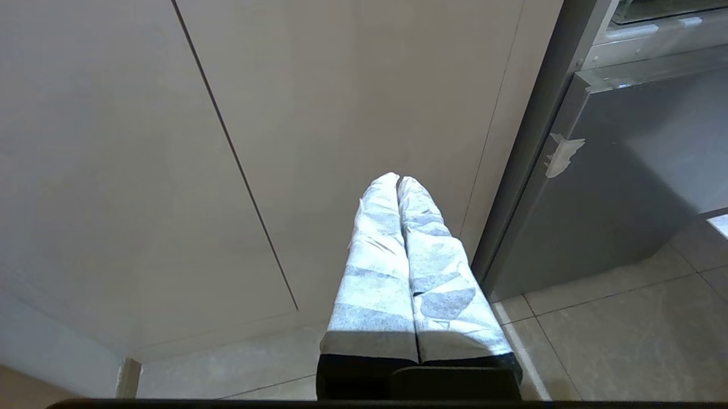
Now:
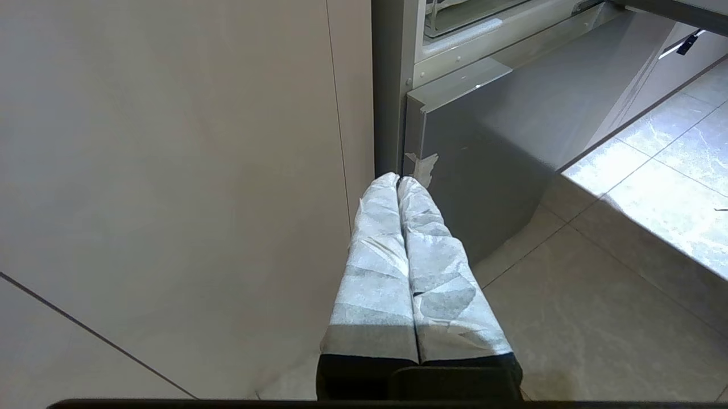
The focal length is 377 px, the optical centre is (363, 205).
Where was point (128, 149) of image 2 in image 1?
[341, 61]
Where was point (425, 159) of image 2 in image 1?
[571, 141]
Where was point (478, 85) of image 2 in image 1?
[649, 80]
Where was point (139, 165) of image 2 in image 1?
[342, 76]
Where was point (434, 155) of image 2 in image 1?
[581, 140]
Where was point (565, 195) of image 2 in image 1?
[705, 243]
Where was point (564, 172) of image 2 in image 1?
[711, 220]
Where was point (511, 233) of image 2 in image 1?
[625, 261]
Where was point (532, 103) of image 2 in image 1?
[705, 117]
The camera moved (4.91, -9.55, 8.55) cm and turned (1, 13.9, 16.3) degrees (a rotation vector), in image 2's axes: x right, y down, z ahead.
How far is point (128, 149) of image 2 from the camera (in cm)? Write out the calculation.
Same point in image 1: (341, 61)
Lens distortion: small
Without the rotation = (341, 61) rotated by (-1, -13.9, -16.3) degrees = (206, 86)
Shift in x = 206 - 128 = 78 px
Pixels from centre = 206 - 363 = -157 px
Depth = (focal length · move right - pixels from centre · move ahead) / shift = (377 · 4.91 - (-157) · 8.55) / 78 = (1851.07 - (-1342.35)) / 78 = 3193.42 / 78 = 40.9 cm
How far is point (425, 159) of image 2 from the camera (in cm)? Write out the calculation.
Same point in image 1: (571, 141)
Lens distortion: small
Without the rotation = (571, 141) rotated by (-1, -13.9, -16.3) degrees = (442, 115)
Shift in y = 115 - 159 = -44 px
Pixels from centre = 115 - 205 = -90 px
Depth = (focal length · move down - pixels from centre · move ahead) / shift = (377 · (-9.55) - (-90) · 8.55) / (-44) = (-3600.35 - (-769.5)) / (-44) = -2830.85 / (-44) = 64.3 cm
